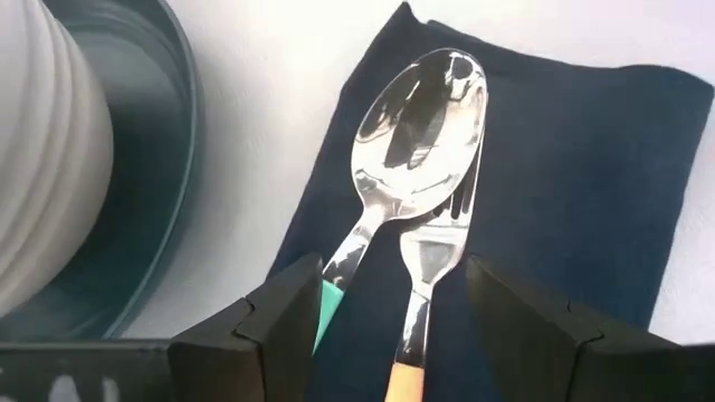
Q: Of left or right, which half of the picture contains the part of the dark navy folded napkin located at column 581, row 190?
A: Right
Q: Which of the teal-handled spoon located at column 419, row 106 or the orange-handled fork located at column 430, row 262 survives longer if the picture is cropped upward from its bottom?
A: The teal-handled spoon
